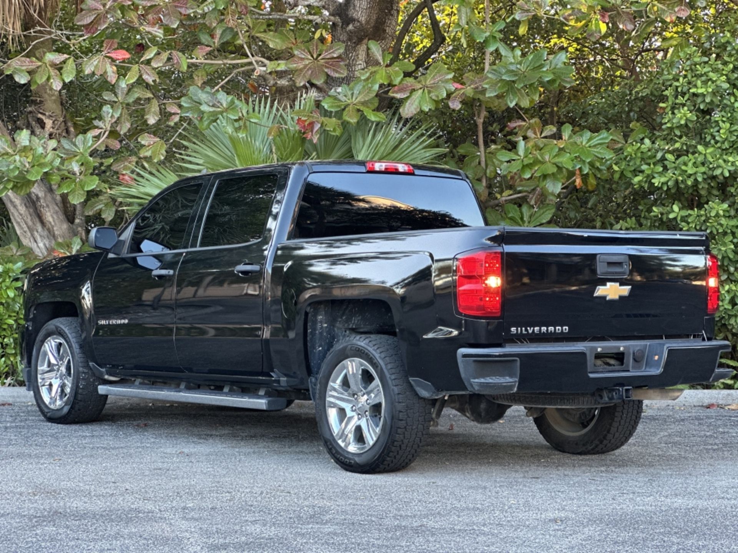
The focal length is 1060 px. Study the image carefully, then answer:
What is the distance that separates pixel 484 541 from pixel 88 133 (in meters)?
6.75

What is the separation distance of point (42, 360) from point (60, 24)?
5.73 meters

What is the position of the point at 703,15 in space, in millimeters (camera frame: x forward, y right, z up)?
(13148, 4158, 3237)

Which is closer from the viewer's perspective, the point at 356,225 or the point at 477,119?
the point at 356,225

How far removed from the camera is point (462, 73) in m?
13.2

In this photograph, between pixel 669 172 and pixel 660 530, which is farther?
pixel 669 172

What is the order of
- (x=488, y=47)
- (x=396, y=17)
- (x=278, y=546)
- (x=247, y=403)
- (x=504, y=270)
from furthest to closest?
(x=396, y=17)
(x=488, y=47)
(x=247, y=403)
(x=504, y=270)
(x=278, y=546)

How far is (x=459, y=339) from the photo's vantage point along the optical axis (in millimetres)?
5316

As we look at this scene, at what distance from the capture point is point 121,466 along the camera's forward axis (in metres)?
6.12

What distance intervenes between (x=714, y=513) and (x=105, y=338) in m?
4.58

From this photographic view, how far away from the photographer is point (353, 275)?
19.2 feet

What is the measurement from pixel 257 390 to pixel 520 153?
3668 millimetres

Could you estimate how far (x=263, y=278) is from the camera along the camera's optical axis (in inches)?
253

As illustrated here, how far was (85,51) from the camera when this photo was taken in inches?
531

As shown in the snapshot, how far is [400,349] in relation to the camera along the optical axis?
18.6 feet

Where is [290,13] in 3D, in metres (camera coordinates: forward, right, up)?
(11.06, -0.82, 2.75)

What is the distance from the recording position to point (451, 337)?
17.5ft

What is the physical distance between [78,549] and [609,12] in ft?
24.2

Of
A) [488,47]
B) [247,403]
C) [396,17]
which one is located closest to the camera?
[247,403]

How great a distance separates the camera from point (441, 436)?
768cm

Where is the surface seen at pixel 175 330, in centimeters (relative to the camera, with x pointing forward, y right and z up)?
(708, -130, -36)

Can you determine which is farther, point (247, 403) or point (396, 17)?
point (396, 17)

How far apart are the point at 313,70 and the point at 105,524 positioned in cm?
583
